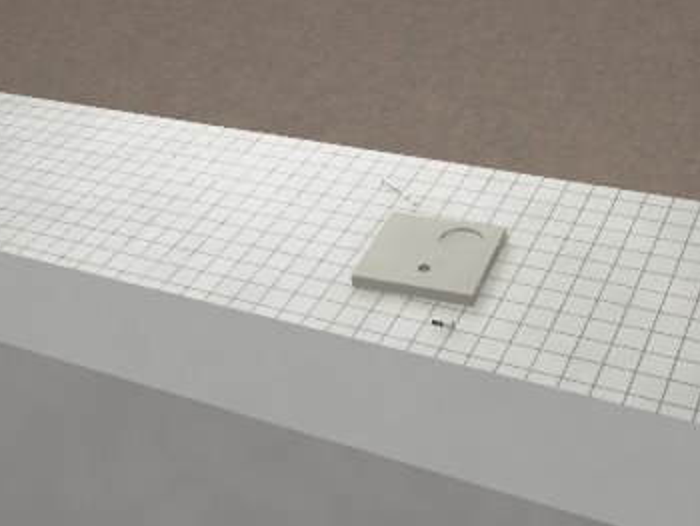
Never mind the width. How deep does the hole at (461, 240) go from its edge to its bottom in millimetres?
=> Approximately 3 mm
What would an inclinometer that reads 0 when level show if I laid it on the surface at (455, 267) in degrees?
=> Approximately 0 degrees
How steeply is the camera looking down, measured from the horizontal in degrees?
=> Approximately 36 degrees
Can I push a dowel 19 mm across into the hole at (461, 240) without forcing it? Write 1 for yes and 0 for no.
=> 1
